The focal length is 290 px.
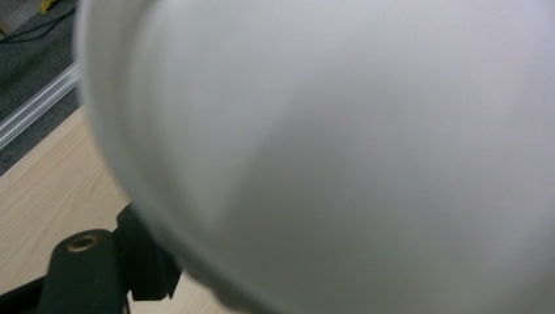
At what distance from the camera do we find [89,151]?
1.336 ft

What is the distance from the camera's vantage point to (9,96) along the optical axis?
1154 millimetres

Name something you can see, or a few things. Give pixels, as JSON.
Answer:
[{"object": "white cup wall", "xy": [359, 149]}]

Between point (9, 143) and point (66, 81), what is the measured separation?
0.314 meters

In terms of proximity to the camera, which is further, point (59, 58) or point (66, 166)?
point (59, 58)

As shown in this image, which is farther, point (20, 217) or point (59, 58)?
point (59, 58)

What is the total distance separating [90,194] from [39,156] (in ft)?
0.325

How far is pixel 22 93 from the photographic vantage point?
116.3 centimetres

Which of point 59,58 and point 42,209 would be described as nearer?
point 42,209

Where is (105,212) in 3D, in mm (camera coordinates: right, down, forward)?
(-230, 74, 377)

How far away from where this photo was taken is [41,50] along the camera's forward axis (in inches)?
49.08

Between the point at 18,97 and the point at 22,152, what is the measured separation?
0.866ft

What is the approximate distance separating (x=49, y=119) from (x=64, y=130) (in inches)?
36.60

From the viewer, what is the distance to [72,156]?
0.403m

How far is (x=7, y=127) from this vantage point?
1085 millimetres

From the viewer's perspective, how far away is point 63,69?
47.90 inches

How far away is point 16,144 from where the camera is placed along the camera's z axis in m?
1.073

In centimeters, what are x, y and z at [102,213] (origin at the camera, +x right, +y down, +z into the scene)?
(-23.3, 7.6, 37.6)
